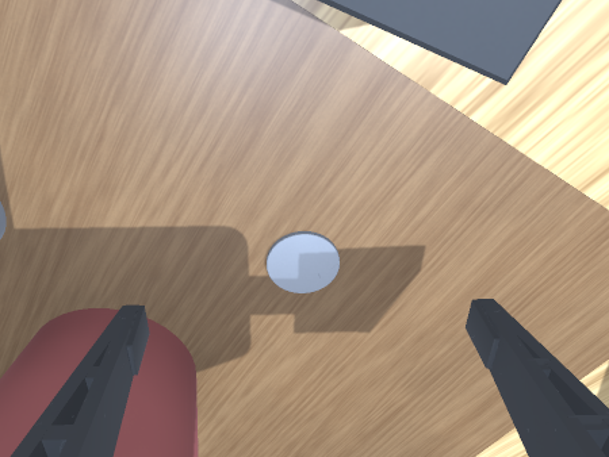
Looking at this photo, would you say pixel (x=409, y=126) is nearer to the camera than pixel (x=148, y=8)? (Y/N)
N
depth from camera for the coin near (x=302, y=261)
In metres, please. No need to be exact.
0.16
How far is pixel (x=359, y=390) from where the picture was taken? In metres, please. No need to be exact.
0.20
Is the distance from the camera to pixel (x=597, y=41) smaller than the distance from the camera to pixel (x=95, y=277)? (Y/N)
Y
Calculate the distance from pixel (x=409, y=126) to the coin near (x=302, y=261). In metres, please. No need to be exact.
0.05
